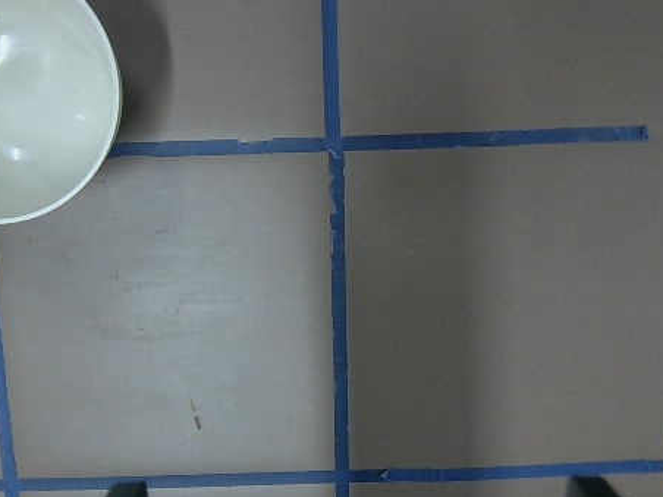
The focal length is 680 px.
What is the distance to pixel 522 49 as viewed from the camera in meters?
0.446

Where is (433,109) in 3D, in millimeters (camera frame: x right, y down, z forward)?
(67, -91, 450)

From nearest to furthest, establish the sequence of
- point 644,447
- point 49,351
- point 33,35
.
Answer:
point 33,35 < point 49,351 < point 644,447

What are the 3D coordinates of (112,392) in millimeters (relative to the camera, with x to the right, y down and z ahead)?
(-156, 102, 476)

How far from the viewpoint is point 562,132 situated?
0.457m

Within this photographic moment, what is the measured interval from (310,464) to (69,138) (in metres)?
0.282

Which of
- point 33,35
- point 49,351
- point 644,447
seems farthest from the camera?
point 644,447

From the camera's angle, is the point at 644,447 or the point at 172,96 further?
the point at 644,447

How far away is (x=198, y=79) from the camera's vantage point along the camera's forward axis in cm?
44.1

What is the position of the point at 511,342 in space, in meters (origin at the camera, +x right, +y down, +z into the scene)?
(0.125, 0.066, 0.482)

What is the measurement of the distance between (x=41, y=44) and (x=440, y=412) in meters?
0.367

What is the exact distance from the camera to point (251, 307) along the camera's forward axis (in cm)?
46.9

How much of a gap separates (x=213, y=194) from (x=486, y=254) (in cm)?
19.0

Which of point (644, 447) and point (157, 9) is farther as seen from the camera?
point (644, 447)

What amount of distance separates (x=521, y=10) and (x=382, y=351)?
24.3 centimetres

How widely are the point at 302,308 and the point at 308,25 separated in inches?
7.41

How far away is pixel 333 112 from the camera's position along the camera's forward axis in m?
0.448

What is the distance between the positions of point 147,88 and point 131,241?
103mm

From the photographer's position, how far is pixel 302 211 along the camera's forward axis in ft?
1.505

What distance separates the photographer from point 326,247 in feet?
1.522

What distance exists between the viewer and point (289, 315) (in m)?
0.472

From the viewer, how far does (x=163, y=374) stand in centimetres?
47.6

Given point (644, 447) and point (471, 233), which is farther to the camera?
point (644, 447)
